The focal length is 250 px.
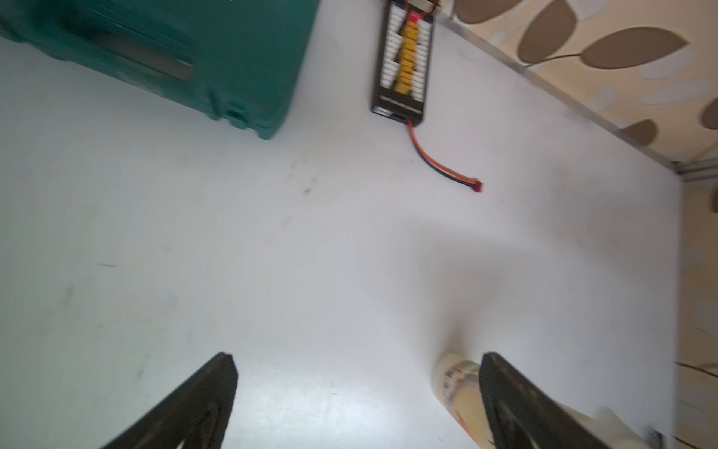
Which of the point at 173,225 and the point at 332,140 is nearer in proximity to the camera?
the point at 173,225

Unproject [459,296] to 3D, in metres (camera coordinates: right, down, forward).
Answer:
(0.134, 0.091, 0.332)

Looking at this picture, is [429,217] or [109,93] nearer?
[109,93]

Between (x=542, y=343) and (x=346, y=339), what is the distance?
1.013 feet

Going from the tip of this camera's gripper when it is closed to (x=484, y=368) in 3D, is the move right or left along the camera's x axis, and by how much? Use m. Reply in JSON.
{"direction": "right", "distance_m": 0.046}

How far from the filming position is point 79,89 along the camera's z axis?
8.46 inches

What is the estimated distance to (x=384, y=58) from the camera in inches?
11.66

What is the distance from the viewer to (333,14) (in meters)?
0.295

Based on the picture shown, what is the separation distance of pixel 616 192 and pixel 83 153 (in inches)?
29.79

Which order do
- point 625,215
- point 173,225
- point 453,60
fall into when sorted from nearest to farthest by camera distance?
point 173,225 < point 453,60 < point 625,215

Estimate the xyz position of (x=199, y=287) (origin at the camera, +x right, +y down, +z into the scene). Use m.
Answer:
(-0.149, 0.057, 0.234)

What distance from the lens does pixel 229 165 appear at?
0.819 ft

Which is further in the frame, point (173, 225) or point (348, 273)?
point (348, 273)

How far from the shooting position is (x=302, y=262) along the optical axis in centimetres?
26.7

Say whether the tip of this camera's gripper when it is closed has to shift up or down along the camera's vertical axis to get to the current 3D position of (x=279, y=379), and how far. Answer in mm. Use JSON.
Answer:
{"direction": "down", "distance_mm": 97}

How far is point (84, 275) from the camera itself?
0.208m

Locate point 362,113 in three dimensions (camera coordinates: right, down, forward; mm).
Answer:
(5, -122, 300)

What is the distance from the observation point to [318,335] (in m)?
0.268

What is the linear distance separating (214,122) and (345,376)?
283 mm

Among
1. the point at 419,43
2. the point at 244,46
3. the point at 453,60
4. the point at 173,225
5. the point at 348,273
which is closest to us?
the point at 244,46

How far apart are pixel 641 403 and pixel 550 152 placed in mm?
456

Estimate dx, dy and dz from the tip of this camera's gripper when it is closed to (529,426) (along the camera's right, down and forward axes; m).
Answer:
(0.047, 0.002, -0.027)

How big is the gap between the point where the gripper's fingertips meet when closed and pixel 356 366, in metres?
0.210

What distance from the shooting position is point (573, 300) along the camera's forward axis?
1.328ft

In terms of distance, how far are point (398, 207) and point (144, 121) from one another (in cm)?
26.7

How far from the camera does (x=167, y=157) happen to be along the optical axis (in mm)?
233

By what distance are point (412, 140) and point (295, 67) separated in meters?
0.160
